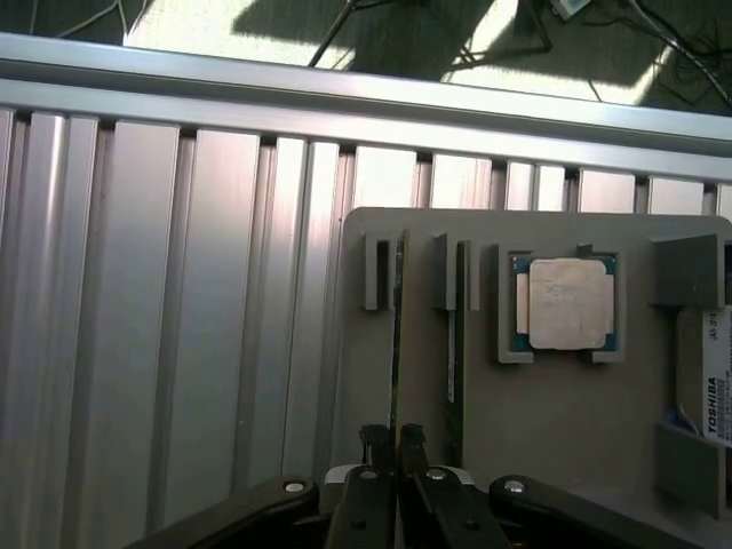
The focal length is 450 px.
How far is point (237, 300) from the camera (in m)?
0.223
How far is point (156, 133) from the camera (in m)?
0.223
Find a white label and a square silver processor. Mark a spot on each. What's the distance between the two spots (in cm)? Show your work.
White label: pixel (717, 323), depth ~ 20.0 cm
Square silver processor: pixel (570, 300), depth ~ 21.4 cm
Gap across the image ~ 6.1 cm
Depth gap = 21.4 - 20.0 = 1.4 cm
Distance = sqrt(gap across the image**2 + depth gap**2) = sqrt(6.1**2 + 1.4**2) = 6.3 cm
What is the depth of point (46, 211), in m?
0.218
